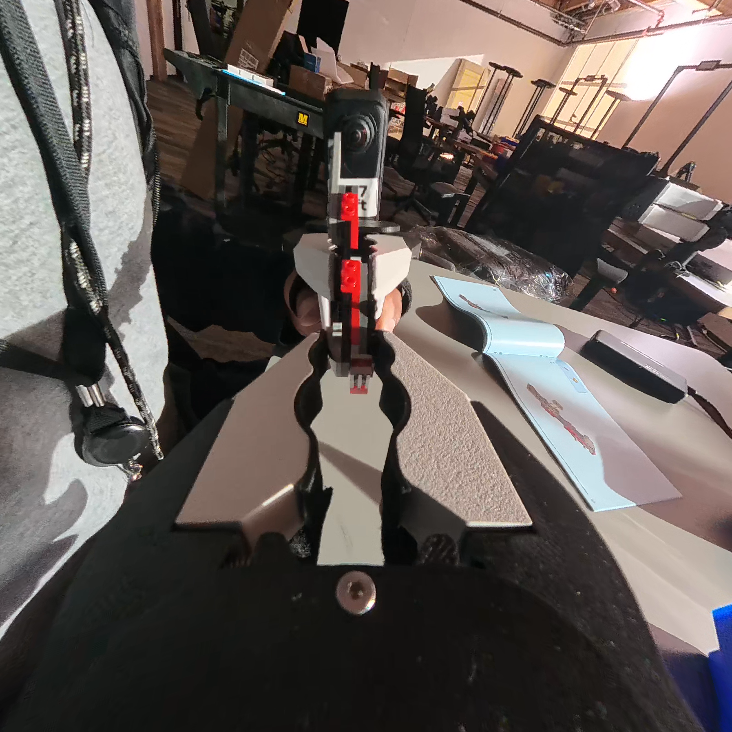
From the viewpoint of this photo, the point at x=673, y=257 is 1.113 meters away.
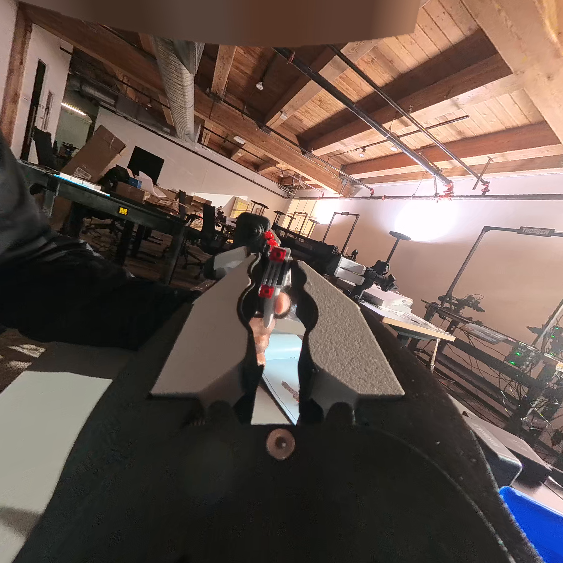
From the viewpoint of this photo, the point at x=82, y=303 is 0.280 meters away.
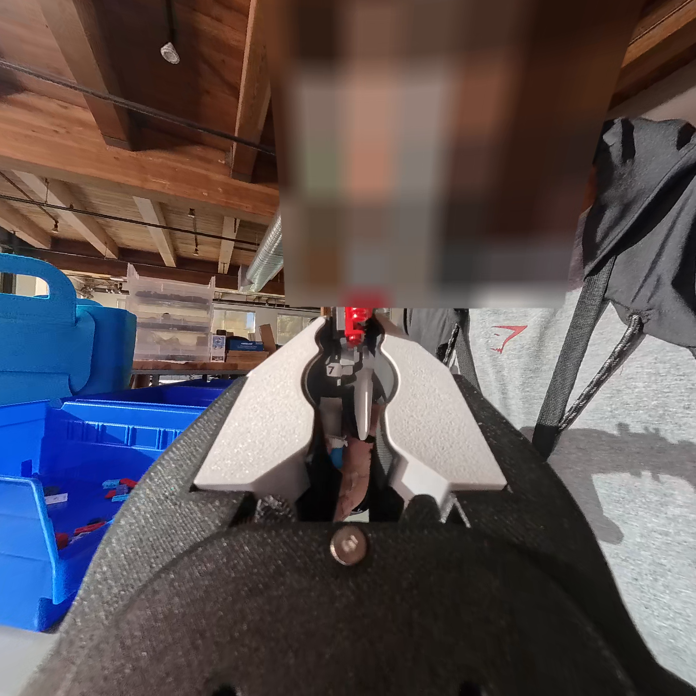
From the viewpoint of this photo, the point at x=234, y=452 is 0.070 meters away.
